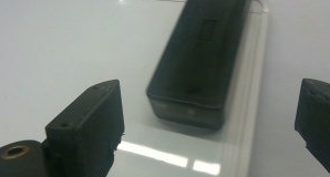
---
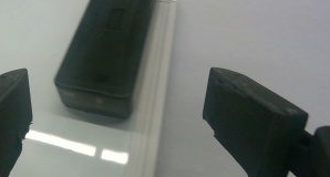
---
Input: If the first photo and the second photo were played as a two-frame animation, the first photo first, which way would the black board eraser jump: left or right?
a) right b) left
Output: b
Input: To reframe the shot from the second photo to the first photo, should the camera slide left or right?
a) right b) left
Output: b
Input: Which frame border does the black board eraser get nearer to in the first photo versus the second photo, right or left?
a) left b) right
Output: b
